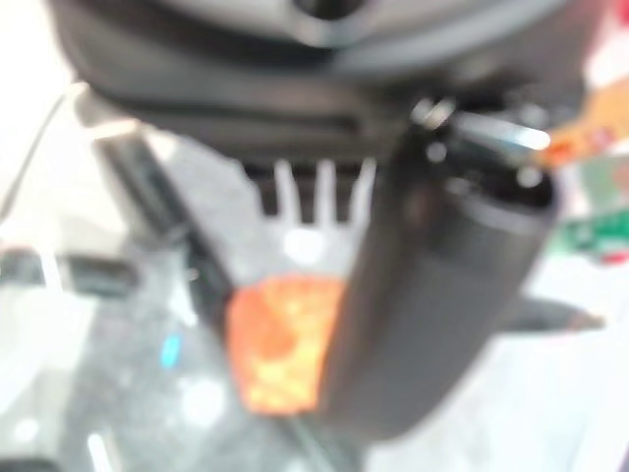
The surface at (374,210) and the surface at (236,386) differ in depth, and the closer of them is the surface at (374,210).
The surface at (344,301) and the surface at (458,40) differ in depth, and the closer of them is the surface at (458,40).
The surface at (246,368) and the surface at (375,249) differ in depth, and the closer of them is the surface at (375,249).
